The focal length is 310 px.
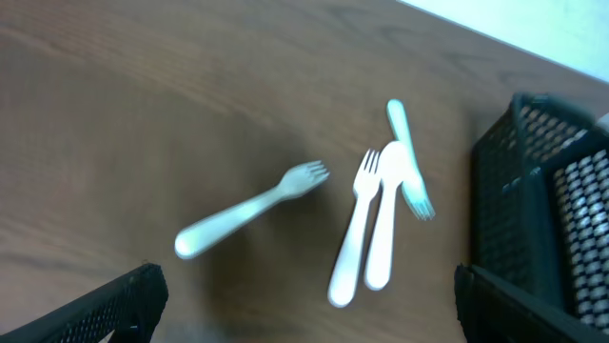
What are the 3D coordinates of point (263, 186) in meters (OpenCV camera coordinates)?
(-0.042, 0.014, 0.302)

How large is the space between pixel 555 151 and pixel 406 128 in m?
0.178

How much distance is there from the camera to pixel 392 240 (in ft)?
1.009

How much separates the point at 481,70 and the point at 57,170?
55.9 centimetres

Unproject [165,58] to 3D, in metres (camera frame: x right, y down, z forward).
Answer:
(-0.160, -0.128, 0.348)

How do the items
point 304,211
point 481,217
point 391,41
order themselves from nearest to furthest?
1. point 304,211
2. point 481,217
3. point 391,41

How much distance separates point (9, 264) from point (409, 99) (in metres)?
0.434

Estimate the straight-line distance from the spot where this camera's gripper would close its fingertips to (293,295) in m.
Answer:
0.181

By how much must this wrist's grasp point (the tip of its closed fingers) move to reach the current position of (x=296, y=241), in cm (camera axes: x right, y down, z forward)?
(-0.8, 3.0, 18.9)

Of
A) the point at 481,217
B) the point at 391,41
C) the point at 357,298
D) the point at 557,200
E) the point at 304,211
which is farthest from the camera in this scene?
the point at 391,41

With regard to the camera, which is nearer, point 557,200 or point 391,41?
point 557,200

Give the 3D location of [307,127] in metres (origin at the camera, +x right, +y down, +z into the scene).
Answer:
(0.002, -0.050, 0.349)

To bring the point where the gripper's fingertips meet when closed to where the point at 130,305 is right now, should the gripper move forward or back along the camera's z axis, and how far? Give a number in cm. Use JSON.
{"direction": "back", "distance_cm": 1.7}

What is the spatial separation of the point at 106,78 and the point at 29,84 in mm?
64

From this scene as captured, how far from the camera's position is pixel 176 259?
0.829 feet

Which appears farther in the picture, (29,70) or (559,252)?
(559,252)

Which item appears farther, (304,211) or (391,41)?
(391,41)

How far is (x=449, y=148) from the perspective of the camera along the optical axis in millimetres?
387

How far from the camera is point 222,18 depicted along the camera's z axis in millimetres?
399

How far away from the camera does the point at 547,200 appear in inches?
14.31

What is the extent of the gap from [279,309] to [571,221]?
0.320 metres

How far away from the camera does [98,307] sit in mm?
67

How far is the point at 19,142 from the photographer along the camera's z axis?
26.7 centimetres

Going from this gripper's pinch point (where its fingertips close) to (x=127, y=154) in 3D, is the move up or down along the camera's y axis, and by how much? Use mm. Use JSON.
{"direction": "up", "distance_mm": 49}

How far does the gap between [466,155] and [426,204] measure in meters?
0.103

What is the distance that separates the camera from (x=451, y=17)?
53.3 cm

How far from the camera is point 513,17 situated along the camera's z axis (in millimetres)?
512
